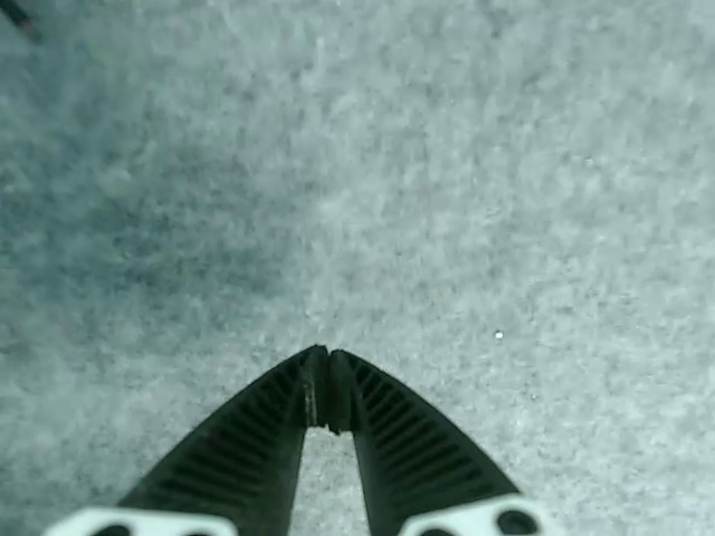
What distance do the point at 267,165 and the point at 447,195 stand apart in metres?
0.051

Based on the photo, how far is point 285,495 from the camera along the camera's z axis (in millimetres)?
95

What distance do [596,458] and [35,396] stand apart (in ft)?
0.567

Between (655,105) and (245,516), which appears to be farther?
(655,105)

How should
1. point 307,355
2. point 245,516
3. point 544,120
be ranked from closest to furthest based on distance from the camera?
1. point 245,516
2. point 307,355
3. point 544,120

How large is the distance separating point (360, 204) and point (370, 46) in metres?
0.042

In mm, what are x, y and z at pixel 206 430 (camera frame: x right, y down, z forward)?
(-30, 30, 92)

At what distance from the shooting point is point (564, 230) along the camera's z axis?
0.148m

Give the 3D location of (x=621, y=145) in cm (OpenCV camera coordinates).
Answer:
(7.1, -3.5, 14.4)

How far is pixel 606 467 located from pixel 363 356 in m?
0.087

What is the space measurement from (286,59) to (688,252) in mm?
130

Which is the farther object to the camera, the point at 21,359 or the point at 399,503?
the point at 21,359

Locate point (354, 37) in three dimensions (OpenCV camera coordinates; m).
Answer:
(-0.004, -0.062, 0.134)

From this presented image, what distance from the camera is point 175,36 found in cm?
13.2

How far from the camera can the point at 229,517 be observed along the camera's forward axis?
78mm

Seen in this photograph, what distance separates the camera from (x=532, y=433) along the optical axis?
160 mm

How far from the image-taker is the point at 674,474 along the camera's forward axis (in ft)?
0.541

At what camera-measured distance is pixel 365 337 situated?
0.495 feet

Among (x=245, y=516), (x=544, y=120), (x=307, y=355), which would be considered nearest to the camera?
(x=245, y=516)

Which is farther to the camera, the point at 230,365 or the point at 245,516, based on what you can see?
the point at 230,365

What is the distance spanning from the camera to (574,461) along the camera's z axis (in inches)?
6.38

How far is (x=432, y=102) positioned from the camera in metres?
0.138

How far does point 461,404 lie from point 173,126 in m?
0.116
